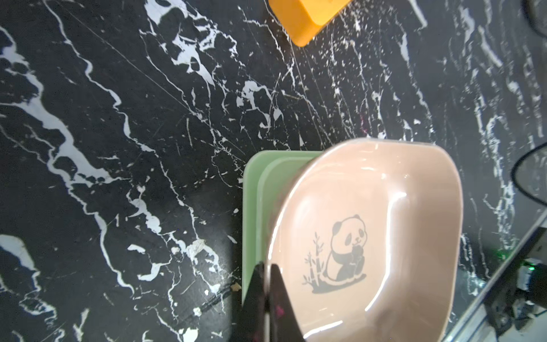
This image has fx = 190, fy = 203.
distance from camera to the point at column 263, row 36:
16.1 centimetres
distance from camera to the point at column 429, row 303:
14.1 centimetres
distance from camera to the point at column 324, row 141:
18.6 centimetres
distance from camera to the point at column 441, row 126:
24.2 centimetres
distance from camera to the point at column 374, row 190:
14.9 centimetres
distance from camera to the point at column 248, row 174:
15.7 centimetres
